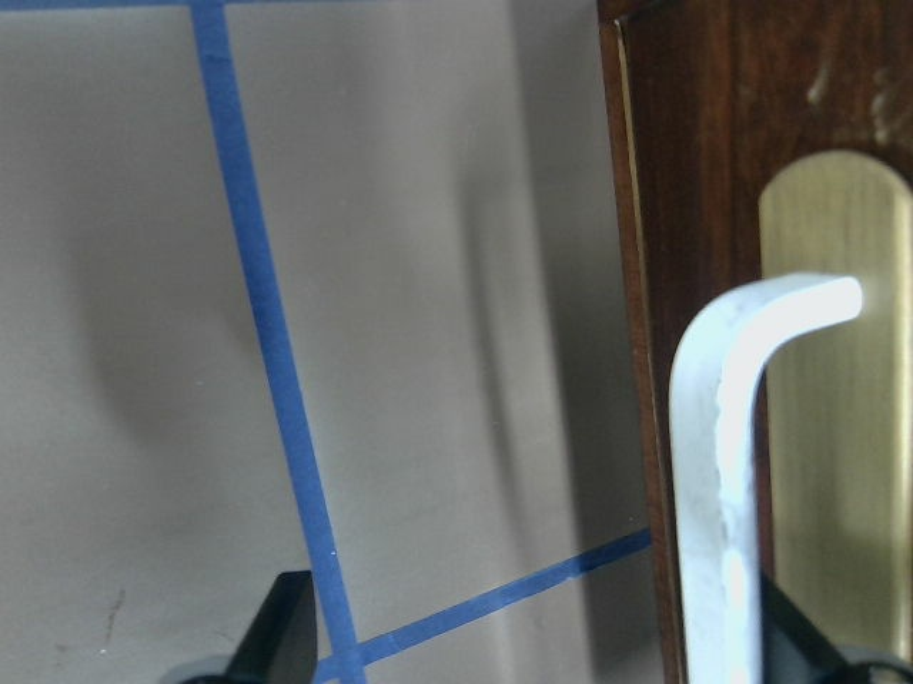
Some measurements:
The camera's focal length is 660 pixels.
need to line the fingers up with the cream handle at pixel (x=713, y=470), which way, left or right? -> right
